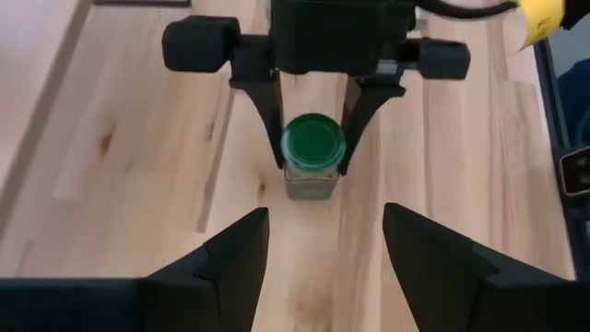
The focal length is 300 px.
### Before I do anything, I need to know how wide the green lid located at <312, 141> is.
Around 4.4 cm

